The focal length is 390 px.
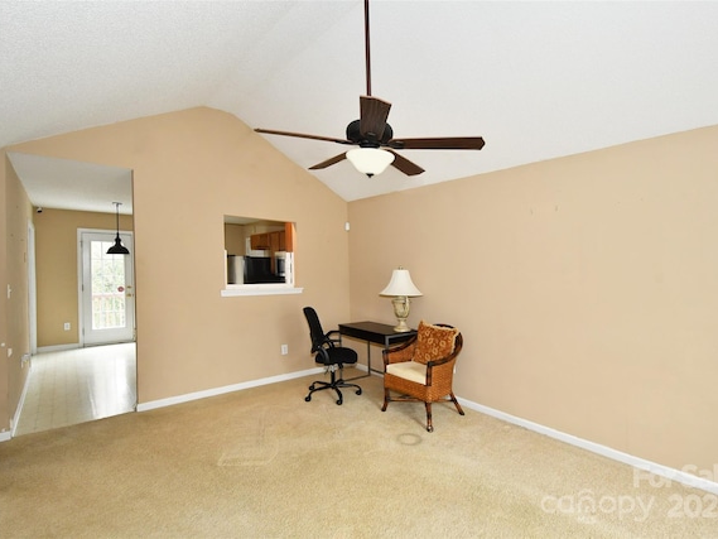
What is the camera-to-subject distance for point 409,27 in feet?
8.53

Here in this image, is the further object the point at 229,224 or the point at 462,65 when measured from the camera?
the point at 229,224

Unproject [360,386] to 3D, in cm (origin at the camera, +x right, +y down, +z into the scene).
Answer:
(2, 137, 460)

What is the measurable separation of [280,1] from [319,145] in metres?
1.99

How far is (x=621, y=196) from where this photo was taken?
284 centimetres

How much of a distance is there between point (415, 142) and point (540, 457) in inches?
96.7

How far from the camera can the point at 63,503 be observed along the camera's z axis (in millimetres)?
2415

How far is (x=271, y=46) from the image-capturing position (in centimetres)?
303

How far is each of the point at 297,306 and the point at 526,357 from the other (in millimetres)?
2814

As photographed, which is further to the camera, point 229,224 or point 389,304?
point 229,224

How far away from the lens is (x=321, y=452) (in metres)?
3.03

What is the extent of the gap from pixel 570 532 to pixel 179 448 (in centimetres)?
274

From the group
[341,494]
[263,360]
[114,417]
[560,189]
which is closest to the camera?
[341,494]

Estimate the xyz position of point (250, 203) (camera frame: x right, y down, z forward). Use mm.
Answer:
(-1282, -776, 4674)

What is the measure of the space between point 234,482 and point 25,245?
14.7ft

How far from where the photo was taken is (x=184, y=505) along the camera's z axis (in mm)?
2383

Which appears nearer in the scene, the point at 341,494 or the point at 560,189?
the point at 341,494

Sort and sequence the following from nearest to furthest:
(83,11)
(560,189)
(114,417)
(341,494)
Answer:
1. (83,11)
2. (341,494)
3. (560,189)
4. (114,417)

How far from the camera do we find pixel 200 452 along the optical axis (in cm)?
305

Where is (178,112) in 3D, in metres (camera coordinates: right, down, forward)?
(-1.90, -1.64, 4.16)

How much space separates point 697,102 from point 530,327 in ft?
6.32

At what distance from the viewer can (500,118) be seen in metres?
3.07

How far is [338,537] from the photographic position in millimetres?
2092
